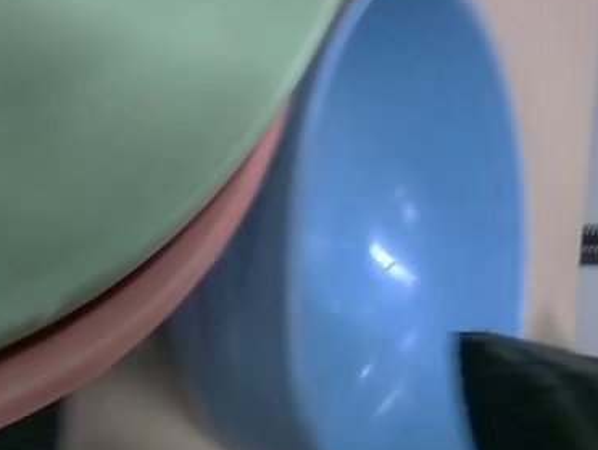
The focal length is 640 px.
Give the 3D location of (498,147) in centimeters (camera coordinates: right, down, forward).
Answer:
(6.2, -2.4, 21.3)

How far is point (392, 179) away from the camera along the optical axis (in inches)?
8.31

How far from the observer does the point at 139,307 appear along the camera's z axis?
2.78 inches

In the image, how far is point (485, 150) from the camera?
8.39 inches

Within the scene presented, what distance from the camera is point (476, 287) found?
222 mm

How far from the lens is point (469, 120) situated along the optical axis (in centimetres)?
20.7

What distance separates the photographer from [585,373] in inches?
2.84

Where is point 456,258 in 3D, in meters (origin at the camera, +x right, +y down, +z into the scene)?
(0.052, 0.012, 0.224)

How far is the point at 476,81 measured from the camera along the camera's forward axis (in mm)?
196

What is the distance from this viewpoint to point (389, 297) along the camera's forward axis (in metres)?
0.217

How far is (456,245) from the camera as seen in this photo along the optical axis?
22.3 centimetres
